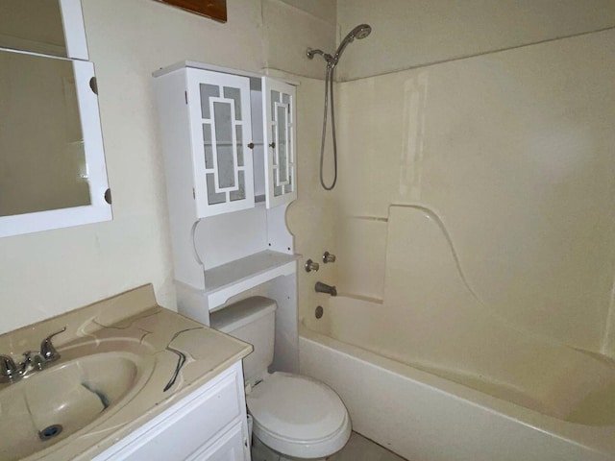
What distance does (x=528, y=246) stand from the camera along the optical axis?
1.58m

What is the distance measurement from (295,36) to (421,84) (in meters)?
0.70

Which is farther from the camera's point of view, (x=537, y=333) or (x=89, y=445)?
(x=537, y=333)

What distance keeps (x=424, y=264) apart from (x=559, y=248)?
621mm

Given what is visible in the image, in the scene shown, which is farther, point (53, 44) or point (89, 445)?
point (53, 44)

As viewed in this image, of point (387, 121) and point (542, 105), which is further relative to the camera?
point (387, 121)

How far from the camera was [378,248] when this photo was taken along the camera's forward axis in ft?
6.62

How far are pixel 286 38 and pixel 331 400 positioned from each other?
66.2 inches

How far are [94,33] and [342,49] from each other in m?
1.23

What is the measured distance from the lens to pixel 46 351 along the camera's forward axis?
0.92 metres

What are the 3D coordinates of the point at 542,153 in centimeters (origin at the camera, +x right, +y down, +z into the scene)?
(108, -36, 148)

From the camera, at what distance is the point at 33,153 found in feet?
3.05

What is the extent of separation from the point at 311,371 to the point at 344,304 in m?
0.54

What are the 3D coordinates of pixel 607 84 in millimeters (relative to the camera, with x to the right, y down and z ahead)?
(1223, -597, 1311)

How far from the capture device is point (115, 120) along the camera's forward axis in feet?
3.54

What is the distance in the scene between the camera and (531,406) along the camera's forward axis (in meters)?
1.59

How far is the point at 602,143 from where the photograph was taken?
136 cm

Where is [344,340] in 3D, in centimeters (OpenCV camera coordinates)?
(24, 70, 205)

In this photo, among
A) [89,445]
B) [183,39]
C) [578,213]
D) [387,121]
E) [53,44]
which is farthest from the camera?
[387,121]

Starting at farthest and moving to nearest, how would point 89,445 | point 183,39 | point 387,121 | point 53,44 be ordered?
point 387,121, point 183,39, point 53,44, point 89,445

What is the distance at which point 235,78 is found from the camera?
3.69 ft

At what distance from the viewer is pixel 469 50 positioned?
1.57m

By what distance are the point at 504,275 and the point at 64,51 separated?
2.02 m
